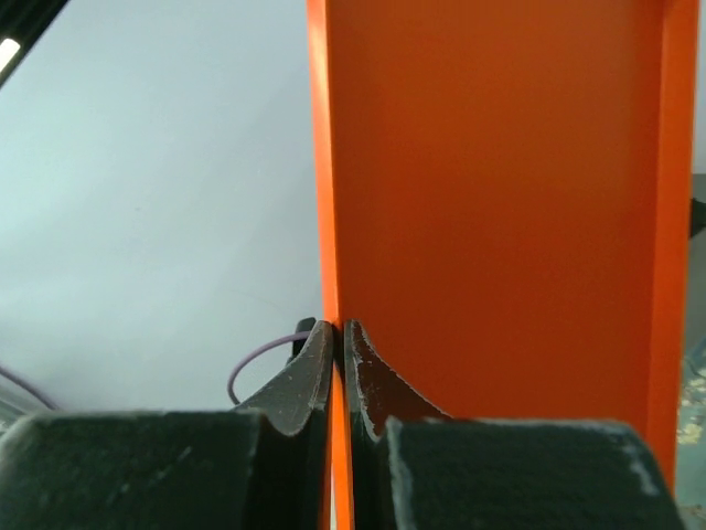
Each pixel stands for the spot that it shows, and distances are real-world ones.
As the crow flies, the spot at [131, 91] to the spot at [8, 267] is 39 cm.
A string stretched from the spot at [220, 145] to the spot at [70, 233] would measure 32 cm.
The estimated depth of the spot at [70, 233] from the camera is 79 cm.
